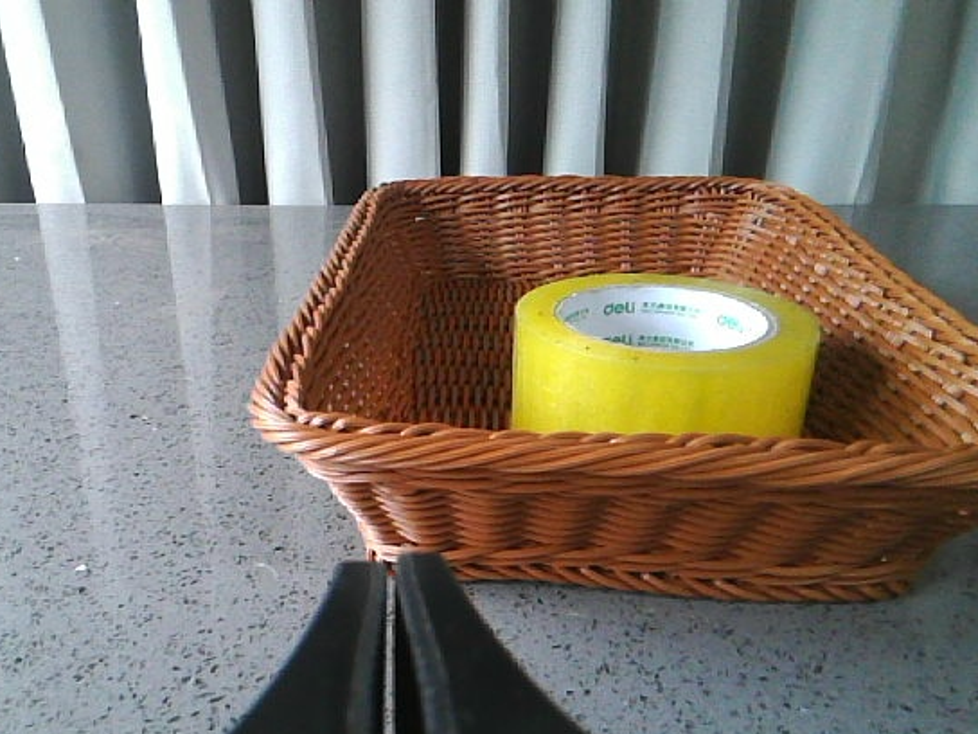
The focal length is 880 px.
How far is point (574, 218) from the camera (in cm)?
53.3
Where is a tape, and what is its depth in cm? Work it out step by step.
Pixel: (619, 351)
Endpoints: (514, 350), (815, 357)
Size in the image = sqrt((815 - 514)^2 + (357 - 350)^2) = 301 px
Physical size: about 10.6 cm
Depth = focal length * physical size / size in the image = 880 * 10.6 / 301 = 31.0 cm
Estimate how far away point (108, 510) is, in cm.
34.0
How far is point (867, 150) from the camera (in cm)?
68.3
